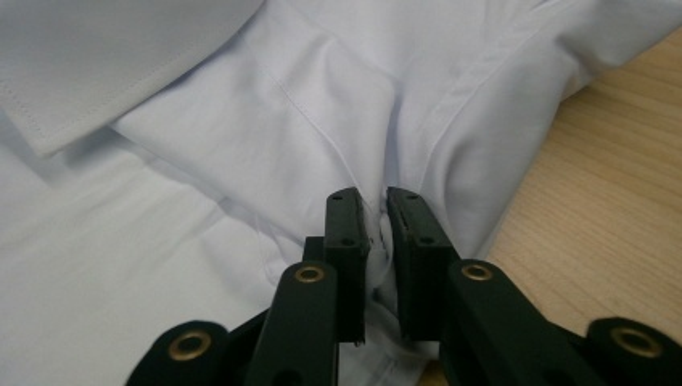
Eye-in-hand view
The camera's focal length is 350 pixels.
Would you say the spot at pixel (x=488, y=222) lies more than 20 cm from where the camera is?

no

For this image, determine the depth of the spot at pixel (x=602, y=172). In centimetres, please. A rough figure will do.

roughly 12 cm

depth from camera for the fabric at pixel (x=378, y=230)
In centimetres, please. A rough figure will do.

roughly 9 cm

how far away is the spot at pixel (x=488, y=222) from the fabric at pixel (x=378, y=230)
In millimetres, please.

roughly 30 mm

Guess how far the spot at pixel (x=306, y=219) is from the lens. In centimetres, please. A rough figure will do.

roughly 10 cm

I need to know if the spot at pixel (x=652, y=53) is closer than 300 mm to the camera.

yes

